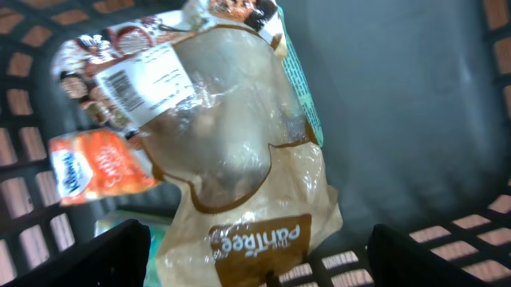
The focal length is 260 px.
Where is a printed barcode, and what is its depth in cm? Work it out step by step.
Location: (128, 98)
Opposite edges: (113, 74), (134, 108)
Apparent size = √((134 − 113)² + (108 − 74)²) = 40 px
Physical size ≈ 2.3 cm
Distance from the camera = focal length × physical size / apparent size = 260 × 2.3 / 40 = 14.9 cm
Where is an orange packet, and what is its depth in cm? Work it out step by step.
Location: (100, 174)
Opposite edges: (97, 130), (109, 196)
Apparent size = √((109 − 97)² + (196 − 130)²) = 67 px
Physical size ≈ 5.1 cm
Distance from the camera = focal length × physical size / apparent size = 260 × 5.1 / 67 = 19.8 cm
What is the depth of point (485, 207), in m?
0.21
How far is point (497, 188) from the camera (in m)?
0.21
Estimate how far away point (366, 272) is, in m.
0.18
